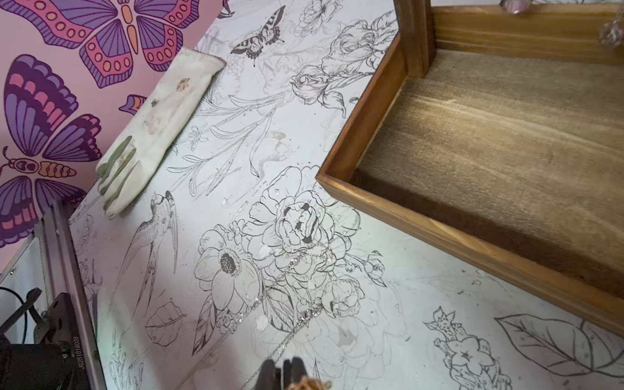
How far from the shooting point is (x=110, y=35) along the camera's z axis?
17.37 inches

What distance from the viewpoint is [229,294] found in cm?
25.6

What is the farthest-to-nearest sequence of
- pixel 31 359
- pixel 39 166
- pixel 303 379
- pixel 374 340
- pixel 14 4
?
1. pixel 39 166
2. pixel 14 4
3. pixel 31 359
4. pixel 374 340
5. pixel 303 379

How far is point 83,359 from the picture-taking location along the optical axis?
0.300 meters

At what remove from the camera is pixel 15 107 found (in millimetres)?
396

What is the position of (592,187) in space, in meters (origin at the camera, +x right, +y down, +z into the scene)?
(0.156, -0.003, 0.181)

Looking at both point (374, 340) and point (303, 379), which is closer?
point (303, 379)

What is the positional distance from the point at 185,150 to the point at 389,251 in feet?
0.950

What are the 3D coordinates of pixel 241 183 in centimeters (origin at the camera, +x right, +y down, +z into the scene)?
(-7.8, -1.1, 30.3)

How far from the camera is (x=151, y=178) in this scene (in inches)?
14.94

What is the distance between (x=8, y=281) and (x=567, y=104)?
29.94 inches

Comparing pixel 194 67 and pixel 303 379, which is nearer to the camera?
pixel 303 379

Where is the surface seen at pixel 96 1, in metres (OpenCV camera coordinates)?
(-0.325, -0.271, 0.413)

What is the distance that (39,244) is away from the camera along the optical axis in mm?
450

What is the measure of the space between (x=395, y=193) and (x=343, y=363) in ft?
0.396

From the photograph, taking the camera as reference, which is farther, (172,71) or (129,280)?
(172,71)

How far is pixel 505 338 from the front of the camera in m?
0.171

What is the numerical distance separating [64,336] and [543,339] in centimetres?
46.5

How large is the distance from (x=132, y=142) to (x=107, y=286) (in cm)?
20.5

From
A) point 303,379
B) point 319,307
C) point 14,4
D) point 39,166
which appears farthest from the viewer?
point 39,166

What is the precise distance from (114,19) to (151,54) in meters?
0.068

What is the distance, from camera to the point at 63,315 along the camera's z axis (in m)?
0.333

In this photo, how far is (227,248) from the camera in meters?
0.277
